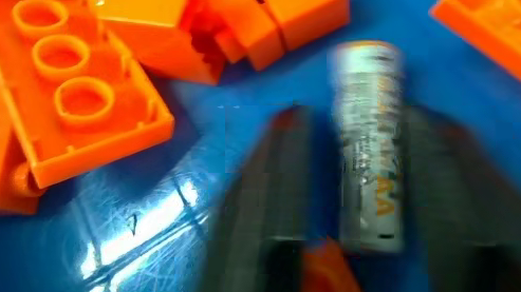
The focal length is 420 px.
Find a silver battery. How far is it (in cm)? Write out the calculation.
Pixel: (368, 141)
Edges: (367, 40), (368, 251)
Span in the image = √((368 - 367)² + (251 - 40)²) = 211 px
Actual span ≈ 4.8 cm
Distance from the camera = focal length · actual span / span in the image = 420 · 4.8 / 211 = 9.6 cm
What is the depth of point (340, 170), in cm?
9.4
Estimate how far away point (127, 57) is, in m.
0.102
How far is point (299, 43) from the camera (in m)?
0.112
